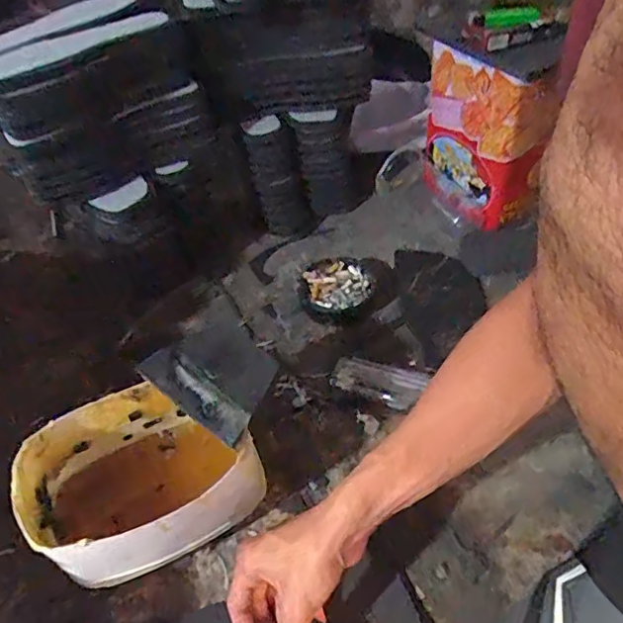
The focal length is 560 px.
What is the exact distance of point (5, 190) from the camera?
1076mm

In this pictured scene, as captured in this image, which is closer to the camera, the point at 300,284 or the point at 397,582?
the point at 397,582

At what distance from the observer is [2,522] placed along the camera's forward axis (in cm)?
54.9

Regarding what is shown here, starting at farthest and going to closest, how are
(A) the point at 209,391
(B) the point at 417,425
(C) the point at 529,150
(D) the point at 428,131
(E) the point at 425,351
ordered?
(D) the point at 428,131 > (C) the point at 529,150 > (E) the point at 425,351 > (A) the point at 209,391 > (B) the point at 417,425

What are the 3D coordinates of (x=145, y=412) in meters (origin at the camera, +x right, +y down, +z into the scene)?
(-0.157, 0.096, 0.530)

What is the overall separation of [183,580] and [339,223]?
540 mm

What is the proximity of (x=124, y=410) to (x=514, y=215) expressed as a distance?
56.9 centimetres

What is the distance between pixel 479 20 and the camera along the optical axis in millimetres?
683

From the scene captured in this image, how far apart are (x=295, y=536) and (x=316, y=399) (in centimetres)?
22.2

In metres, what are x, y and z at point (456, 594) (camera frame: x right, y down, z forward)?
(0.126, 0.246, 0.485)

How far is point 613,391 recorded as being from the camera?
225 mm

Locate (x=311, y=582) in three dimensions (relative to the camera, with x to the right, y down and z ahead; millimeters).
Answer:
(0, 196, 403)

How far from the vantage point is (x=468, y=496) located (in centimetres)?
54.2

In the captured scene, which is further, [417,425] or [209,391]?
[209,391]

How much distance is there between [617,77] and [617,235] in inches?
1.66

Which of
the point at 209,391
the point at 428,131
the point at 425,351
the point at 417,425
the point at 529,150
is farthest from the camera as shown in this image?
the point at 428,131

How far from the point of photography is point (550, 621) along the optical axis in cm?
42.5

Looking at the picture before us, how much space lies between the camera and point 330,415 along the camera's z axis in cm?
61.6

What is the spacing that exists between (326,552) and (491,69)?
1.949 ft

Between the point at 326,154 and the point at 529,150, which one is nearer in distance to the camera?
the point at 529,150

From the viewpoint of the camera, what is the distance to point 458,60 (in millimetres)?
730

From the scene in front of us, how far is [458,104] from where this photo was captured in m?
0.762

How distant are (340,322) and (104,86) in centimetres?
38.4
